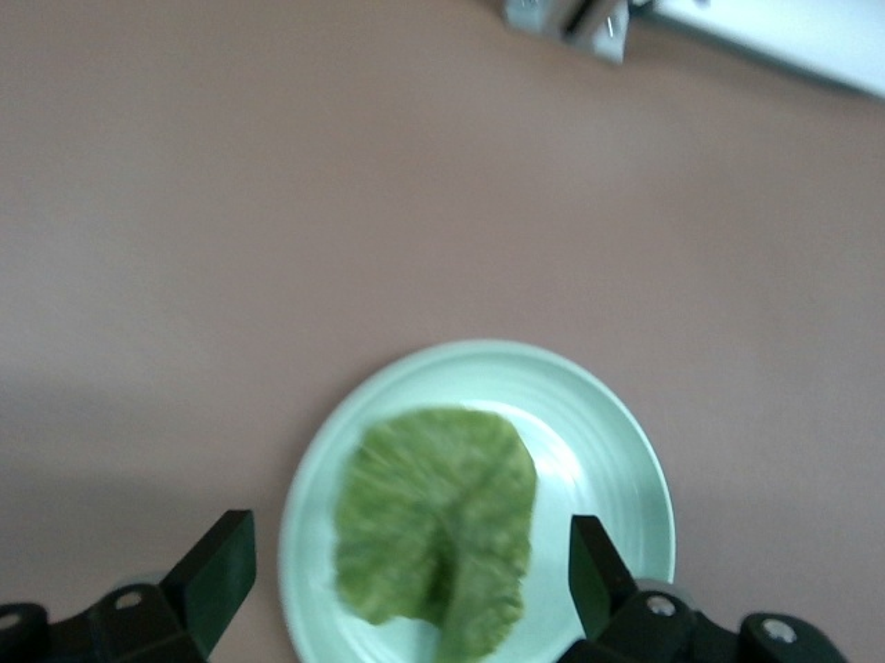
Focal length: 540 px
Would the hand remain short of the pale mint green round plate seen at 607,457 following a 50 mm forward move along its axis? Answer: yep
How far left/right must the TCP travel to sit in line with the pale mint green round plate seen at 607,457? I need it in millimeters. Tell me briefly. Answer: From here, 97 mm to the right.
